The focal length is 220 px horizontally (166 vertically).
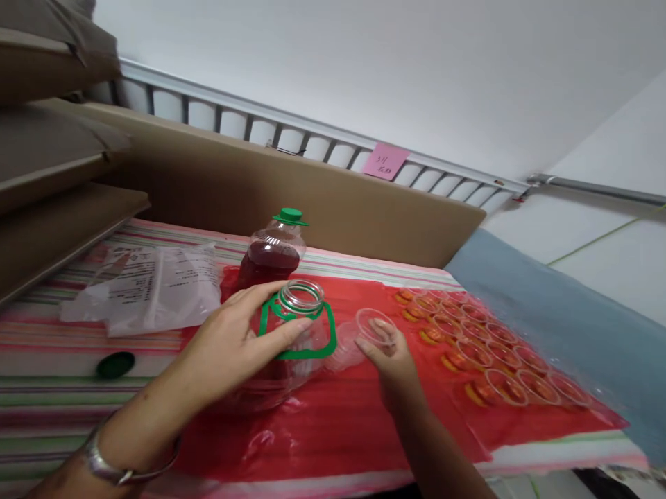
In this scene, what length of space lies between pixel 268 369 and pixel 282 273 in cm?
26.0

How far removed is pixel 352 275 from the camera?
73.2cm

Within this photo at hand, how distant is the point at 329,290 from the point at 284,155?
0.575 metres

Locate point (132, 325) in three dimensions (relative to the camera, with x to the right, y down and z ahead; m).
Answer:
(-0.327, 0.165, 0.319)

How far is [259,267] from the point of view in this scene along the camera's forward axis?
0.420 metres

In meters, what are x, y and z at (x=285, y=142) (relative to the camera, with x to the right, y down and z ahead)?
(-0.172, -0.505, 0.754)

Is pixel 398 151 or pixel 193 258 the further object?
pixel 398 151

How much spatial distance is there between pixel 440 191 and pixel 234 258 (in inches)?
37.24

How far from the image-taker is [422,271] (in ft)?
3.160

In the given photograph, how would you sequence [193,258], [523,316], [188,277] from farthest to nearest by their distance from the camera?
[523,316] → [193,258] → [188,277]

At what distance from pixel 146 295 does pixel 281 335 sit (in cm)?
37.8

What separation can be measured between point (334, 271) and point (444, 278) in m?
0.521

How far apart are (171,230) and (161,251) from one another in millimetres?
225

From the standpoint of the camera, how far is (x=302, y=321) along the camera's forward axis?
0.178 metres

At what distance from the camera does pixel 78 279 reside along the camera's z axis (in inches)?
13.97

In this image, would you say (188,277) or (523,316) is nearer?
(188,277)

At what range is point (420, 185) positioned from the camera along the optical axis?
38.66 inches

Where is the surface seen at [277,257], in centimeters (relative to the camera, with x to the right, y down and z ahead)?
(-11.2, 2.1, 42.7)

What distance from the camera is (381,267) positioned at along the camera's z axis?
2.826 feet

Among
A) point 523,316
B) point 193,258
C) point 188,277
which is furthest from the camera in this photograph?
point 523,316

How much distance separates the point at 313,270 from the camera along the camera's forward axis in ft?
2.266

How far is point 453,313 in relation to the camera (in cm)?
65.5
